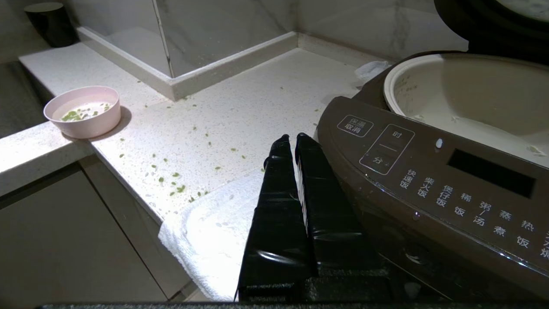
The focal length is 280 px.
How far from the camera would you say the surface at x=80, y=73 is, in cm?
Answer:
~66.4 centimetres
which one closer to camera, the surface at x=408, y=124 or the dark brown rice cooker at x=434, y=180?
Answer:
the dark brown rice cooker at x=434, y=180
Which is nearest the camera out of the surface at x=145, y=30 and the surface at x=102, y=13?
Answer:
the surface at x=145, y=30
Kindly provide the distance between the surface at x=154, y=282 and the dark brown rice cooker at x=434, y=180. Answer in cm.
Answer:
~92.5 centimetres
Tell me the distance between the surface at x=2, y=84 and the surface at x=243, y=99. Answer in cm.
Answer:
~66.6 centimetres
